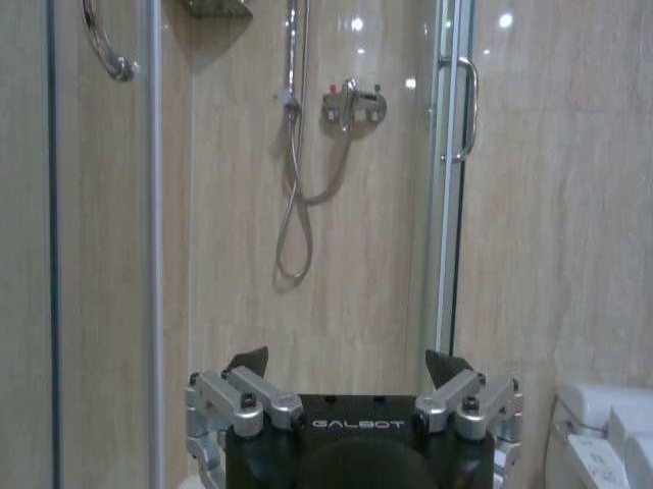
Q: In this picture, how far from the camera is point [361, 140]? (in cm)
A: Point [361, 140] lies at roughly 111.4 cm from the camera.
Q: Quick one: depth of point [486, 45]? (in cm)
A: The range from the camera to point [486, 45] is 105.5 cm.
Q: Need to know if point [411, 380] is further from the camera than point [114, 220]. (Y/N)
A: Y
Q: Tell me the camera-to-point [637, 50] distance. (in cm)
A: The distance from the camera to point [637, 50] is 100.0 cm.
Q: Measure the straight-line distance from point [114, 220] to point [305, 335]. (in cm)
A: The distance from point [114, 220] to point [305, 335] is 62.5 cm.
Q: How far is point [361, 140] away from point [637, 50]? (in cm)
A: Taking depth into account, point [361, 140] and point [637, 50] are 83.3 cm apart.
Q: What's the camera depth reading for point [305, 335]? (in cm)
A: Point [305, 335] sits 115.7 cm from the camera.
